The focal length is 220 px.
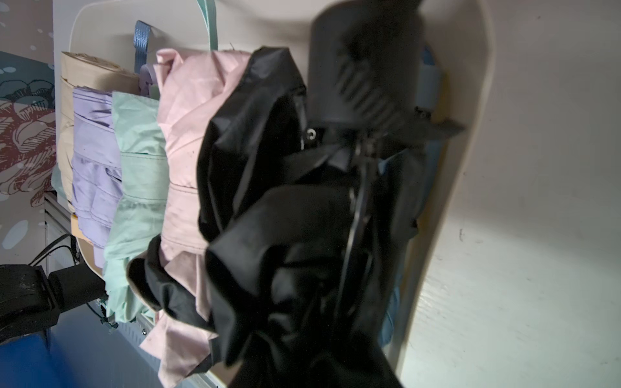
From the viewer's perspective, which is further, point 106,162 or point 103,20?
point 103,20

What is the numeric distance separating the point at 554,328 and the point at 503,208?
0.075 meters

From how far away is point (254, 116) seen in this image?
7.3 cm

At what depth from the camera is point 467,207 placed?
0.489ft

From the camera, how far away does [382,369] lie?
0.198 ft

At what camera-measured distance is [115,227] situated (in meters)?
0.147

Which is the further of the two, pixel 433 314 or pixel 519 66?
pixel 433 314

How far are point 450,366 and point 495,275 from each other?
0.245 feet

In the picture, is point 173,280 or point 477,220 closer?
point 173,280

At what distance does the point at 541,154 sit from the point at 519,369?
0.435 feet

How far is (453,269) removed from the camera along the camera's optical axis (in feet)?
0.513

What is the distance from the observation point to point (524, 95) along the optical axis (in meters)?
0.131

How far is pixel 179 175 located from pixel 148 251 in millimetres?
44

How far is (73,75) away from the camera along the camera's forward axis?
0.186m

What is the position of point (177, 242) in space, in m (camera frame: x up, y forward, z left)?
(-0.025, 0.114, 0.071)

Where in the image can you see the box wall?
(471, 100)

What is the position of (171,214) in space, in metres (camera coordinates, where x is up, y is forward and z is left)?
(-0.011, 0.117, 0.075)

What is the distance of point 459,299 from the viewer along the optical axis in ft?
0.514
